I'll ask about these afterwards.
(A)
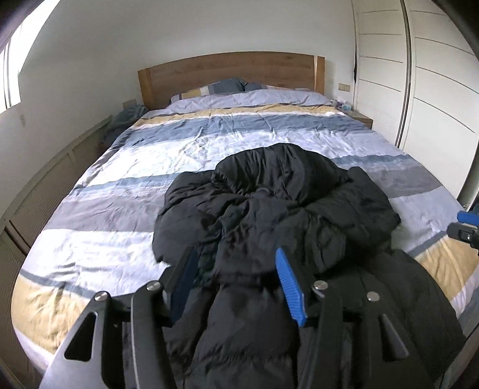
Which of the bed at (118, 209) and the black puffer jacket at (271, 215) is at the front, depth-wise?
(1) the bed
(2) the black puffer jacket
2
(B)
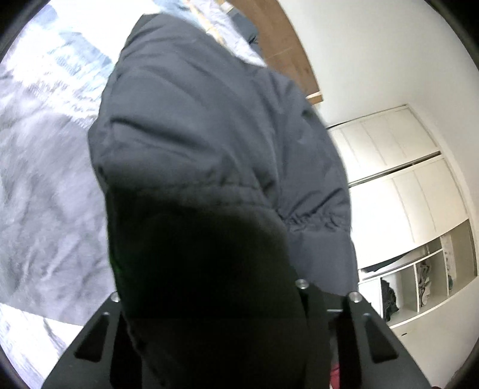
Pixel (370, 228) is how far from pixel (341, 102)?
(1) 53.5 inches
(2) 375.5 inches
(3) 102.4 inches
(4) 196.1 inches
1
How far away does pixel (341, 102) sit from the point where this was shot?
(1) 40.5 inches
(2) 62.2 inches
2
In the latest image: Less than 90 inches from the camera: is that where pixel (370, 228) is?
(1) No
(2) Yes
2
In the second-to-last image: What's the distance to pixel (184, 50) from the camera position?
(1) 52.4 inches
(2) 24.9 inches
1
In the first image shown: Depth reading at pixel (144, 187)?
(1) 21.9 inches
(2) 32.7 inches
1
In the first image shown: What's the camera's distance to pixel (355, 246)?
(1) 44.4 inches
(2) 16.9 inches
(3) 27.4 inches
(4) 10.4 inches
4
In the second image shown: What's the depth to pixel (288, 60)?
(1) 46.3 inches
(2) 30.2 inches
1
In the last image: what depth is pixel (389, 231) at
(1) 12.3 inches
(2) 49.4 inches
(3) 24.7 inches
2
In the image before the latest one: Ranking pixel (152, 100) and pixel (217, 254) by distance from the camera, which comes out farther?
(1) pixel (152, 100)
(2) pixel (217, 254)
1
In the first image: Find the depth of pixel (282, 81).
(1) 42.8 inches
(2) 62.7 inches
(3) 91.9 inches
2
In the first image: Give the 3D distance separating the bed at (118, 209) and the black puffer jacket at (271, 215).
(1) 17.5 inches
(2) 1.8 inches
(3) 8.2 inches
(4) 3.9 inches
1
